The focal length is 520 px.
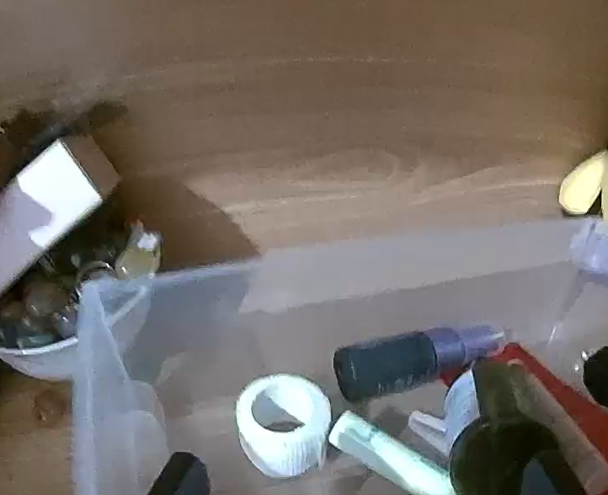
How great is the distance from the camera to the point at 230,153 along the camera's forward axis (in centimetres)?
29.1

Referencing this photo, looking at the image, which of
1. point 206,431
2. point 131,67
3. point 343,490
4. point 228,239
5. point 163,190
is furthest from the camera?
point 228,239

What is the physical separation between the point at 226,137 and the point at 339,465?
183 millimetres

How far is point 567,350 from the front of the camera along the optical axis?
268mm

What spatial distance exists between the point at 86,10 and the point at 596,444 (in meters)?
0.320

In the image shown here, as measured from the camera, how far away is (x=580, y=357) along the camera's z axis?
0.860 feet

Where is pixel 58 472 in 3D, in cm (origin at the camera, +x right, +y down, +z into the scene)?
(-11.9, 9.9, 20.7)

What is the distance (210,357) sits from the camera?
227mm

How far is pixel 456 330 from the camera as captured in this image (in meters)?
0.249

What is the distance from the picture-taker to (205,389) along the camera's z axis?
0.778 feet

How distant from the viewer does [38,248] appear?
209 millimetres

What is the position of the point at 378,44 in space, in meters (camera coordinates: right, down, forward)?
(0.039, -0.115, 0.273)

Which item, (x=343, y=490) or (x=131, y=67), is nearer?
(x=343, y=490)

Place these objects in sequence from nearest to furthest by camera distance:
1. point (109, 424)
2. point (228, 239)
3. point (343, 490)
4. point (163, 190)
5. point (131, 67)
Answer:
point (109, 424), point (343, 490), point (131, 67), point (163, 190), point (228, 239)

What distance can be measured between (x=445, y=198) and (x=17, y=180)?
26.0 cm

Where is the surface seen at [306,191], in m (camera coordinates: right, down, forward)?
(0.001, -0.035, 0.315)

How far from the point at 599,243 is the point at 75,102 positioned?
0.292 m

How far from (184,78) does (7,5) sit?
109 millimetres

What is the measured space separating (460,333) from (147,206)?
0.189m

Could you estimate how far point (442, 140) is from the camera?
0.316 meters

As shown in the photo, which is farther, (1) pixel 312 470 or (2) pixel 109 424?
(1) pixel 312 470

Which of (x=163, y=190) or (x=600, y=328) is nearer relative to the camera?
(x=600, y=328)

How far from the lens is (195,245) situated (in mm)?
316
